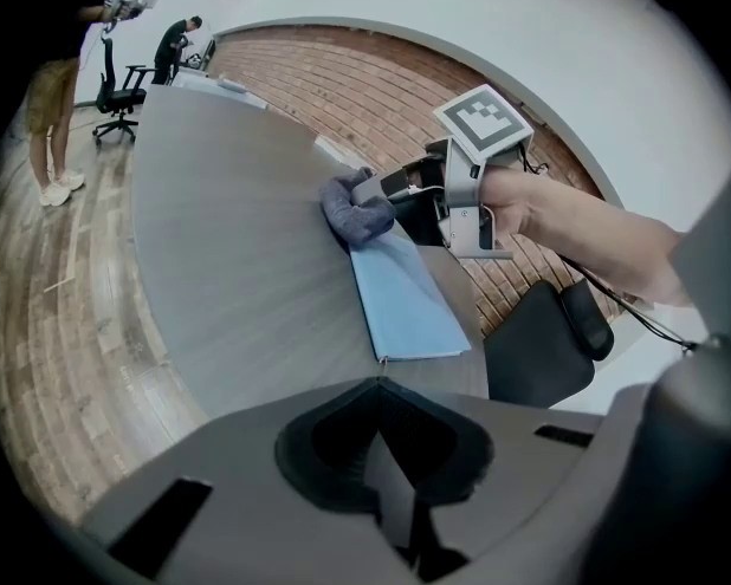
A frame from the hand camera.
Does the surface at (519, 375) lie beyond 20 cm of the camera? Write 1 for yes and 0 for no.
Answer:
1
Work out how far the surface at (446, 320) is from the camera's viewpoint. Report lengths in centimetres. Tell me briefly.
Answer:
It's roughly 21.9 cm from the lens.
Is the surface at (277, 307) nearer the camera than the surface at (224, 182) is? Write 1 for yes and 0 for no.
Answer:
1
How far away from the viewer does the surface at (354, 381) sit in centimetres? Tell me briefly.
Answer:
Around 10.0 cm.
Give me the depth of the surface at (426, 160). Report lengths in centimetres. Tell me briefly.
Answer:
Estimated at 13.7 cm.
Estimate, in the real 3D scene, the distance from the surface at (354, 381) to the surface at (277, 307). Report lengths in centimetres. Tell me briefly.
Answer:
It comes to 6.5 cm.
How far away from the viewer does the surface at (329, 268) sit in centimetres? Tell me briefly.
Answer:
Close to 16.1 cm.
